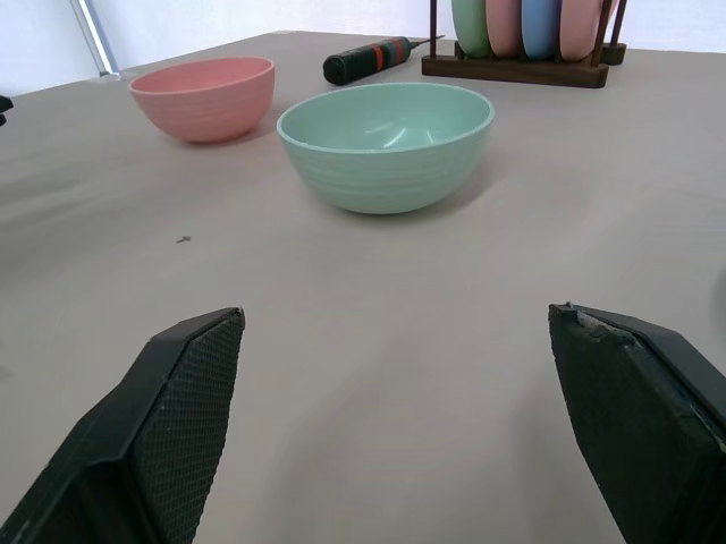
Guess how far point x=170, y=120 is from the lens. about 37 cm
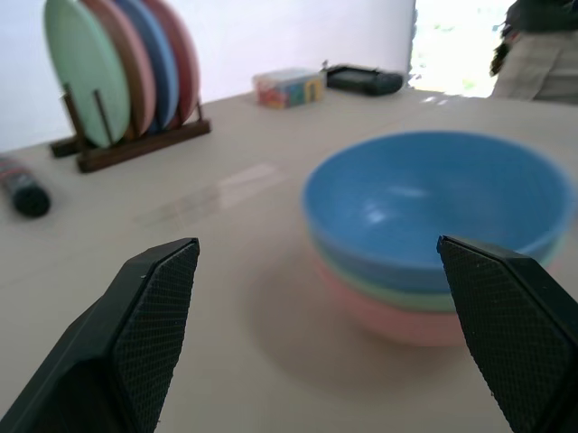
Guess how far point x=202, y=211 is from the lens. about 37 cm
